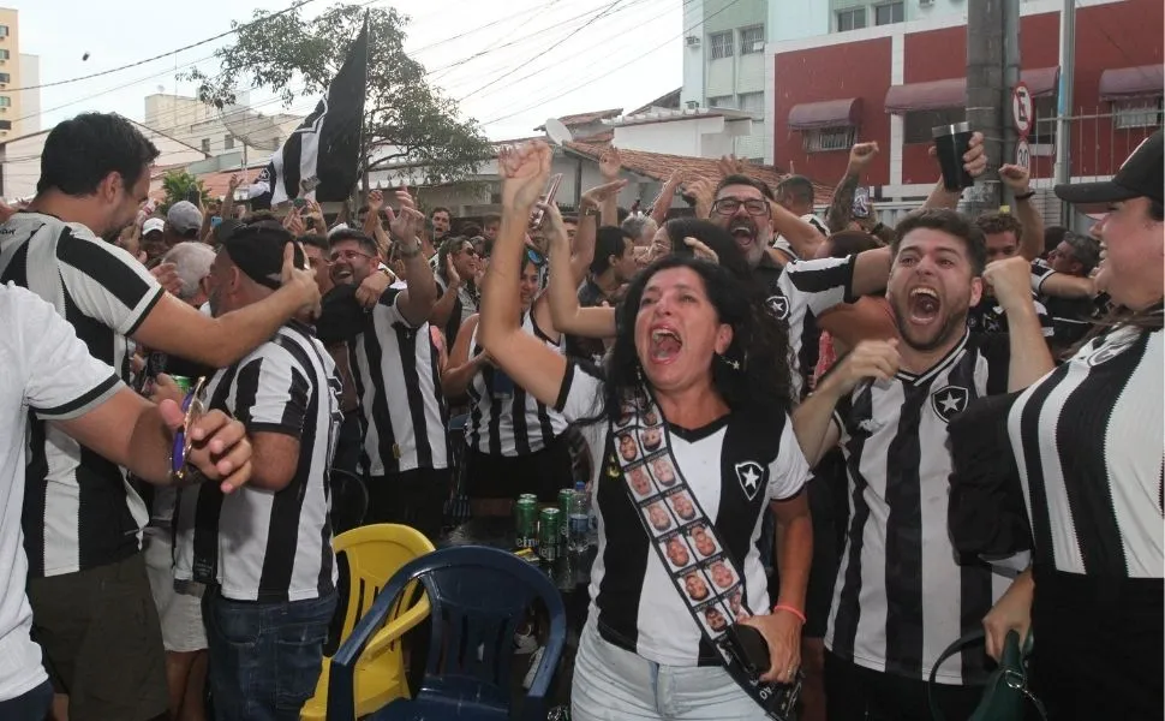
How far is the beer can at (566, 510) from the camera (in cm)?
445.3
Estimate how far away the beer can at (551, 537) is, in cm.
420.7
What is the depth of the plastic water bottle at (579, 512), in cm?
430.1
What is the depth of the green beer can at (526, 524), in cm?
430.1
